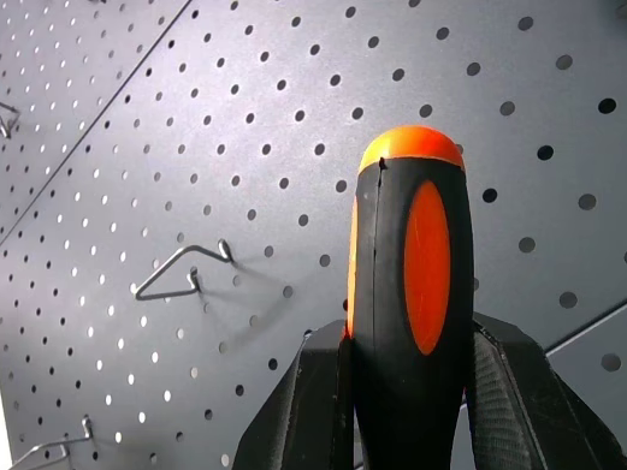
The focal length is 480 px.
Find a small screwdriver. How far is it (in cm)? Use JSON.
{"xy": [409, 314], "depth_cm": 8.2}
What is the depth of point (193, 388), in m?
0.256
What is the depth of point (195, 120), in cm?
28.5
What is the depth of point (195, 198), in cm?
27.5
